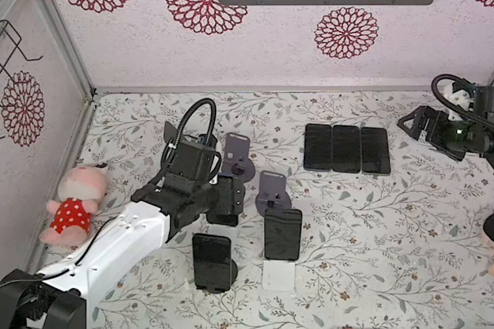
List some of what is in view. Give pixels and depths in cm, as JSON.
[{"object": "black phone", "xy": [319, 139], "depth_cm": 113.0}, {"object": "black phone", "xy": [213, 268], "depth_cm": 97.3}, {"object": "white phone stand", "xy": [277, 276], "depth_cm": 89.2}, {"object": "silver phone stand", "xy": [231, 232], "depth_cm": 94.7}, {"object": "black round phone stand", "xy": [233, 271], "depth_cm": 90.1}]
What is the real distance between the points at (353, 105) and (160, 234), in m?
0.758
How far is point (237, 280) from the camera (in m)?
0.893
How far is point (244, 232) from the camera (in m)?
0.954
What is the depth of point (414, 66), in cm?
124.7
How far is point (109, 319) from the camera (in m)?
0.840
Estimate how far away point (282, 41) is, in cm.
116.8
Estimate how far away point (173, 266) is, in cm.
90.7
